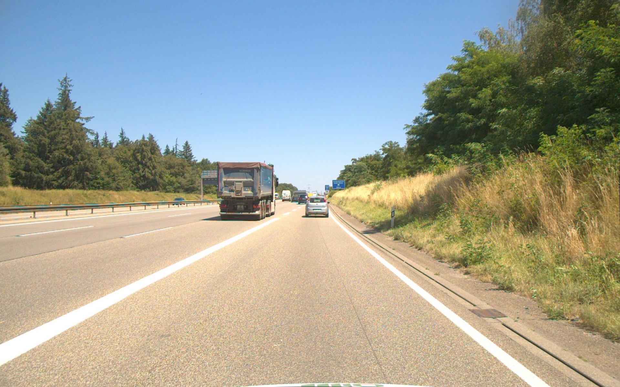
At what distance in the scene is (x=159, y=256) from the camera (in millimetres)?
12526

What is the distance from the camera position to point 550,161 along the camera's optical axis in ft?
43.1

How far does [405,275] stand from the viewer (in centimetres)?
1003

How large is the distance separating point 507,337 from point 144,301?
15.8 feet

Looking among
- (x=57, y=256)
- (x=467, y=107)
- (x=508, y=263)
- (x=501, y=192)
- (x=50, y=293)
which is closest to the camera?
(x=50, y=293)

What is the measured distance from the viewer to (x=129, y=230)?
2136cm

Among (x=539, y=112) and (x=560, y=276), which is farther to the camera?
(x=539, y=112)

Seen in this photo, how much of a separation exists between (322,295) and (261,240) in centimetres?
970

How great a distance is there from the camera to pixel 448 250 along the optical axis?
40.5ft

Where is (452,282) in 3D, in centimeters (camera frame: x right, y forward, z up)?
(248, 937, -158)

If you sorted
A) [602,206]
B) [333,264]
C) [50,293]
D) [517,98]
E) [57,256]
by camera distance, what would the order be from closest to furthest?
[50,293]
[602,206]
[333,264]
[57,256]
[517,98]

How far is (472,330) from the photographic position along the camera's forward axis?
236 inches

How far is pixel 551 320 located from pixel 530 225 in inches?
238

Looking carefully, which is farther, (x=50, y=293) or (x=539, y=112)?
(x=539, y=112)

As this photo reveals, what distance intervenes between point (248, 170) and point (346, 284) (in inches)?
830

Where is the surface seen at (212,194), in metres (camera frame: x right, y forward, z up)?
(-5.74, 29.26, -0.25)

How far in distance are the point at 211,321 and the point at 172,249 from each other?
330 inches

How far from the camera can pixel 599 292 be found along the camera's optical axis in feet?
22.7

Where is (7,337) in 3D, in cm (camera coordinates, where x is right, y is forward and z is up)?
(-324, 550, -148)

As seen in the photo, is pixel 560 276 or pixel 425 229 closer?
pixel 560 276

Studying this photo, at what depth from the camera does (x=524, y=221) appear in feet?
41.2

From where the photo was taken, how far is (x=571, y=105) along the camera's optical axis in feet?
56.0

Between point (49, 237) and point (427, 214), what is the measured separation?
14133 millimetres
